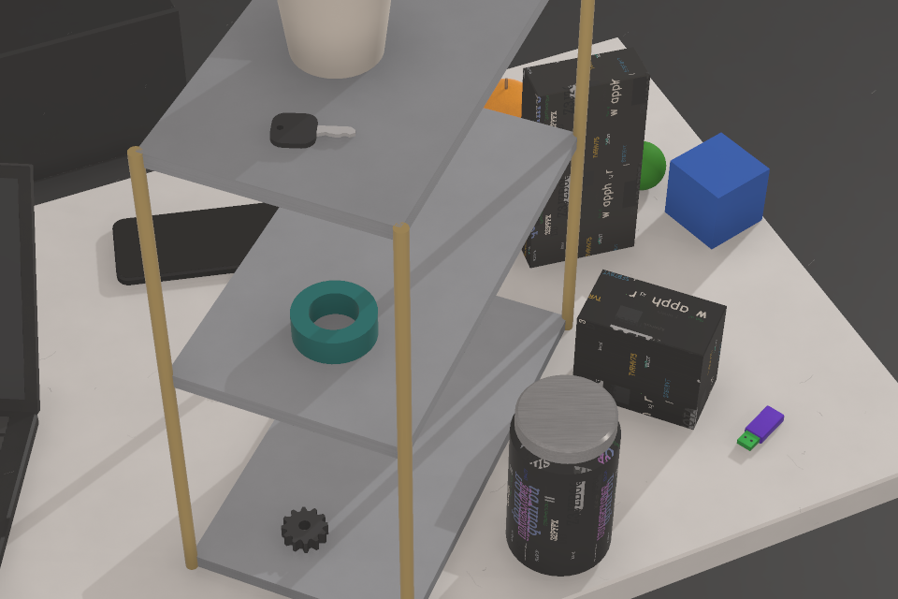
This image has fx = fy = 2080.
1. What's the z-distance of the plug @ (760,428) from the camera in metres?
1.51 meters
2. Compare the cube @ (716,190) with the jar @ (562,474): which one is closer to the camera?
The jar
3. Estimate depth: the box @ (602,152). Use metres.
1.57 meters
